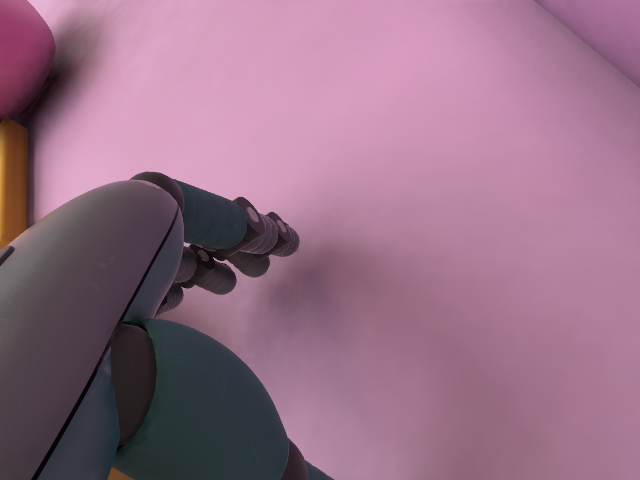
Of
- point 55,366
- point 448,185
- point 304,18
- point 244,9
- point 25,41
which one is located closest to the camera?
point 55,366

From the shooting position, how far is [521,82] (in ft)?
0.700

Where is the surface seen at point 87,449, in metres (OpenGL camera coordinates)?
(-0.035, -0.031, -0.078)

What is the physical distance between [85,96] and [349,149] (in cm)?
28.2

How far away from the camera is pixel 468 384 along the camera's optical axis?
0.589 ft

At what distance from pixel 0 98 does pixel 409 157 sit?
14.35 inches

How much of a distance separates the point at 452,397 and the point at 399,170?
0.323 feet

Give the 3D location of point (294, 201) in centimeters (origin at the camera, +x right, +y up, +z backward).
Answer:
(-1.3, 1.9, -25.6)

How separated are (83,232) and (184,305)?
0.171m

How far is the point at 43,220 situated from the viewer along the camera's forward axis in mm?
117

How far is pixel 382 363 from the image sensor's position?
199 millimetres

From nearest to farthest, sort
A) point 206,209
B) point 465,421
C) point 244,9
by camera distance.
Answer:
1. point 206,209
2. point 465,421
3. point 244,9

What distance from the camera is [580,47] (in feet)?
0.673

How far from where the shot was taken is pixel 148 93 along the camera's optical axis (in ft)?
1.227

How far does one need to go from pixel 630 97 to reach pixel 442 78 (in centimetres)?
7.7

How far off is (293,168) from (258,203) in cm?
2.6

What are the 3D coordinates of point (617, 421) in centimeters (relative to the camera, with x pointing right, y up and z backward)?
(8.7, -5.3, -15.3)

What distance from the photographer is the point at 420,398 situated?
0.186m

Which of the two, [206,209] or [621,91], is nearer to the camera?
[206,209]

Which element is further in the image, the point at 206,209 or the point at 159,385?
the point at 206,209

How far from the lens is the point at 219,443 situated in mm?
98

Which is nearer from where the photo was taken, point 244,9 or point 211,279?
point 211,279

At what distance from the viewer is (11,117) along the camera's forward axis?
0.455m
